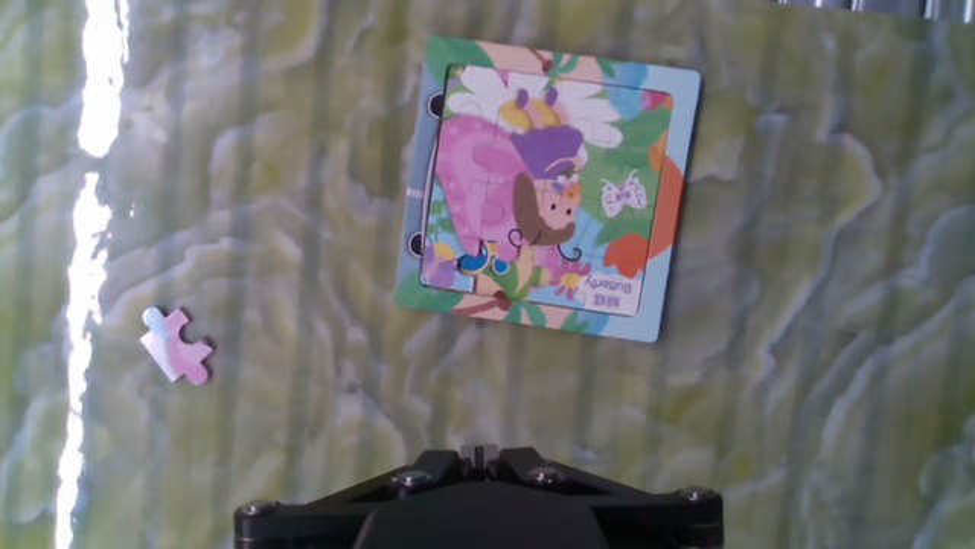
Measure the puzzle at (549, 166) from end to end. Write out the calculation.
True span ≈ 14.6 cm
Edge pixels: (528, 323), (565, 55)
Apparent span = √((565 − 528)² + (323 − 55)²) = 271 px
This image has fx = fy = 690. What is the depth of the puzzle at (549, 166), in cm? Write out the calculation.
Depth = focal length × true span / apparent span = 690 × 14.6 / 271 = 37.2 cm
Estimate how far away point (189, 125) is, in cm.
38.1
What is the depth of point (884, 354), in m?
0.38
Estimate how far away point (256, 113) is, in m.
0.38
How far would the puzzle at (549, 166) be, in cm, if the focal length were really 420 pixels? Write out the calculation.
Depth = focal length × true span / apparent span = 420 × 14.6 / 271 = 22.6 cm
